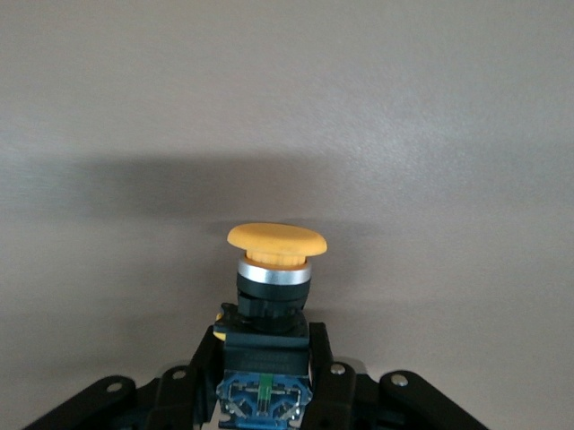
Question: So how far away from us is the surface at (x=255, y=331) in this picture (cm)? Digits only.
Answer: 13.4

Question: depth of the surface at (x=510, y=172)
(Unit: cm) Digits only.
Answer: 15.8

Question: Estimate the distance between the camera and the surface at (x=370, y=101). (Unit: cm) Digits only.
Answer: 15.3

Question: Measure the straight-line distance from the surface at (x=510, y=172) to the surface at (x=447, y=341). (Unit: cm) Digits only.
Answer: 8.6

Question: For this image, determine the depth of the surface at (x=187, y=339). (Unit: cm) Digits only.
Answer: 16.8

